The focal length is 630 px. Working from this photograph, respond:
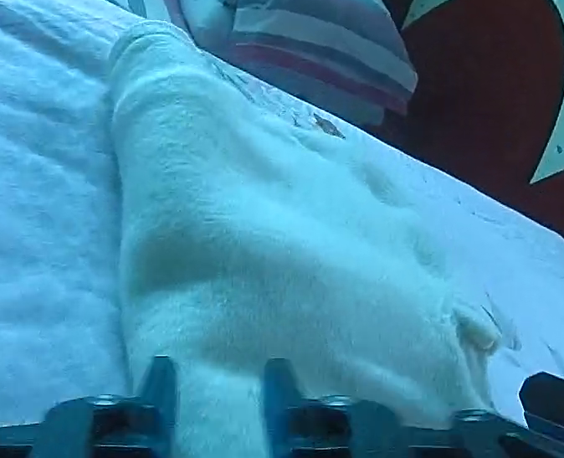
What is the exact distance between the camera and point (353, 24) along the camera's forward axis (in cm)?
135.3

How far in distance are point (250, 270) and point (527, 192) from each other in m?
1.283

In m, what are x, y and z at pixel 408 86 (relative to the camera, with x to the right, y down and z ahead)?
(0.300, -0.331, 1.433)

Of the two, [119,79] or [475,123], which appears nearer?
[119,79]

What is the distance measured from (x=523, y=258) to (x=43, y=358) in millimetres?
524

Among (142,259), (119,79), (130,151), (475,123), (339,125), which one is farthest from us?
(475,123)

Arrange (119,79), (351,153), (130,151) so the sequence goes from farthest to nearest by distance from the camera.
(351,153), (119,79), (130,151)

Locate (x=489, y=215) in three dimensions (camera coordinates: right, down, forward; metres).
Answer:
(0.211, -0.013, 0.616)

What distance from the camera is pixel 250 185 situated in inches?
9.84

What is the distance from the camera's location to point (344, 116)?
148.7 centimetres

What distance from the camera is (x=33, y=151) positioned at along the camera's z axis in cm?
23.8

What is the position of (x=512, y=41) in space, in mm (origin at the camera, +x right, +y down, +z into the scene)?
(591, -469, 1474)

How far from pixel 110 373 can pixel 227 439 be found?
0.049 m

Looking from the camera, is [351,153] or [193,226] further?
[351,153]

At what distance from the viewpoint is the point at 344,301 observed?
0.235m

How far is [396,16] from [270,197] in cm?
172.7

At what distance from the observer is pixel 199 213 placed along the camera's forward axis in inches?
8.58

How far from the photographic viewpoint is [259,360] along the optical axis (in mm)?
195

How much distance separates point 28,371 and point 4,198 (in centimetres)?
7.1

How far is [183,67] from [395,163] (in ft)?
0.968

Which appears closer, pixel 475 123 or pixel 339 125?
pixel 339 125

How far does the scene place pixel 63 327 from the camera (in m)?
0.189

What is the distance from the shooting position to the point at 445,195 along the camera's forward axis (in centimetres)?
56.5
